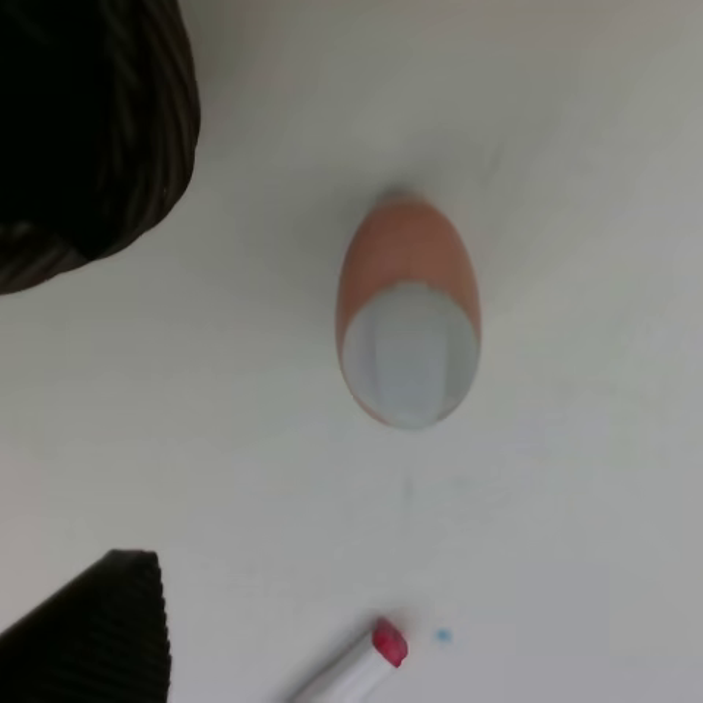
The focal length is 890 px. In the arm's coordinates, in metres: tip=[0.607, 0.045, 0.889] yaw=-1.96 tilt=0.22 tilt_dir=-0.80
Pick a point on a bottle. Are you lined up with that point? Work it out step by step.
Bottle: at (409, 311)
Spot straight below the gripper: (393, 352)
Offset right in the picture ≈ -0.002 m
Offset up in the picture ≈ 0.028 m
Picture right, in the arm's axes = (cos(yaw), sin(yaw)) = (cos(-1.96), sin(-1.96)) = (-0.379, -0.925)
Picture up, in the arm's axes = (-sin(yaw), cos(yaw)) = (0.925, -0.379)
Move = offset right × picture right + offset up × picture up = -0.002 × (-0.379, -0.925) + 0.028 × (0.925, -0.379) = (0.027, -0.009) m
Goal = tip + move = (0.607, 0.045) + (0.027, -0.009) = (0.634, 0.036) m
Length of the move = √(0.027² + (-0.009)²) = 0.028 m
Lined up (within 0.02 m)? 0.028 ≥ 0.02, so no
